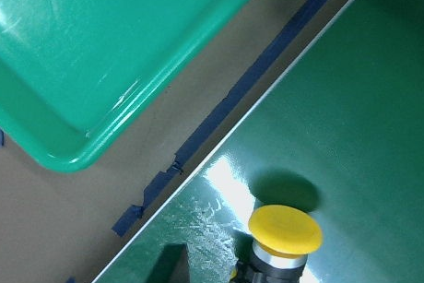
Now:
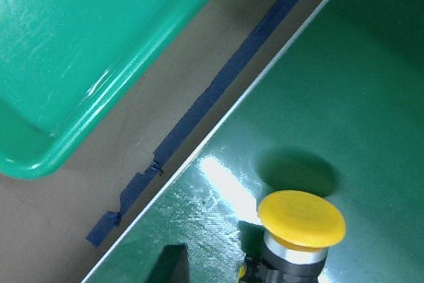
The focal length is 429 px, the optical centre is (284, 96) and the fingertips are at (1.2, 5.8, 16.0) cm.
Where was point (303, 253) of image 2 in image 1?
[285, 259]
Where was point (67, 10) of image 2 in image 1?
[106, 26]
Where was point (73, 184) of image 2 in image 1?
[103, 180]
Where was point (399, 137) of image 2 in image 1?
[374, 161]
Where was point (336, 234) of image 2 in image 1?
[313, 244]
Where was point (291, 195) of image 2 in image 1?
[277, 209]
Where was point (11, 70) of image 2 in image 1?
[55, 77]
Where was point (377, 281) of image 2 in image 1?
out of view
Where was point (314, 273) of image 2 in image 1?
[294, 277]
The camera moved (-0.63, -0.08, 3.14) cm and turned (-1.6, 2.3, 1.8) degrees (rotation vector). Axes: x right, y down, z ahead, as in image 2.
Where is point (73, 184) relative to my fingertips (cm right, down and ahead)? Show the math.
In image 1: (103, 180)
Lens distortion: small
With the camera's turn undone = (103, 180) rotated by (1.6, -2.3, -1.8) degrees = (86, 175)
Disparity in x = 86 - 73 = 13 px
Pixels from centre = 86 - 284 = -198 px
Depth = (focal length * move right - pixels from centre * move ahead) / disparity = (429 * (-0.63) - (-198) * 3.14) / 13 = (-270.27 - (-621.72)) / 13 = 351.45 / 13 = 27.0 cm
Right of the camera = (x - centre x) * depth / focal length = (73 - 284) * 27.0 / 429 = -13.3 cm
Down from the camera = (y - centre y) * depth / focal length = (184 - 96) * 27.0 / 429 = 5.5 cm
Offset = (right, down, depth) - fingertips = (-13.3, 5.5, 27.0) - (1.2, 5.8, 16.0) = (-14.5, -0.3, 11.0) cm
Between the fingers? no
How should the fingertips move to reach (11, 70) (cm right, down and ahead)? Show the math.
In image 1: (55, 77)
Lens distortion: small
With the camera's turn undone = (55, 77) rotated by (1.6, -2.3, -1.8) degrees = (31, 72)
Disparity in x = 31 - 11 = 20 px
Pixels from centre = 31 - 284 = -253 px
Depth = (focal length * move right - pixels from centre * move ahead) / disparity = (429 * (-0.63) - (-253) * 3.14) / 20 = (-270.27 - (-794.42)) / 20 = 524.15 / 20 = 26.2 cm
Right of the camera = (x - centre x) * depth / focal length = (11 - 284) * 26.2 / 429 = -16.7 cm
Down from the camera = (y - centre y) * depth / focal length = (70 - 96) * 26.2 / 429 = -1.6 cm
Offset = (right, down, depth) - fingertips = (-16.7, -1.6, 26.2) - (1.2, 5.8, 16.0) = (-17.9, -7.4, 10.2) cm
Between the fingers? no
